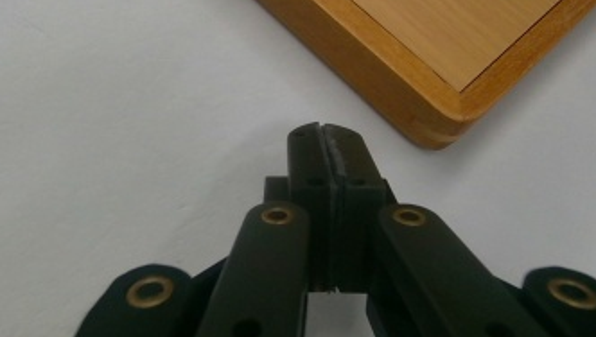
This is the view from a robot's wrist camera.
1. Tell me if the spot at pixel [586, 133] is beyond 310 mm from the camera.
No.
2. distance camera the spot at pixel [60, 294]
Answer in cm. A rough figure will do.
That's 9 cm.
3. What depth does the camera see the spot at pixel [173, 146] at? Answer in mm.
Close to 113 mm.
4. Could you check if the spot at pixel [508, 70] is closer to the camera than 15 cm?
Yes.
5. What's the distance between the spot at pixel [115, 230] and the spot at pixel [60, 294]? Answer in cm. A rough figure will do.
Roughly 2 cm.
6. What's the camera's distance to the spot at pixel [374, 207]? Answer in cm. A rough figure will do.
Approximately 8 cm.
